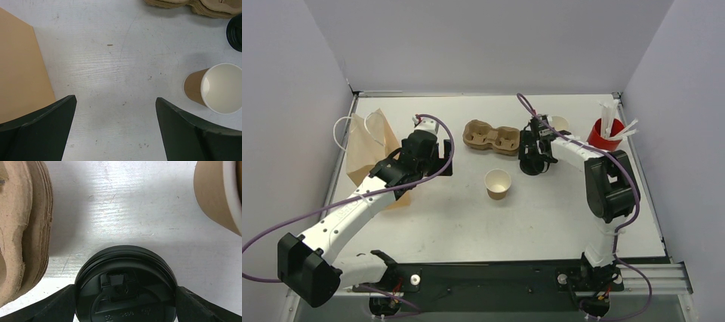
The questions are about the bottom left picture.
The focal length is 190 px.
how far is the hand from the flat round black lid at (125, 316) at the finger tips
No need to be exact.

The distance separating the flat round black lid at (125, 316) from the fingertips is 2 cm.

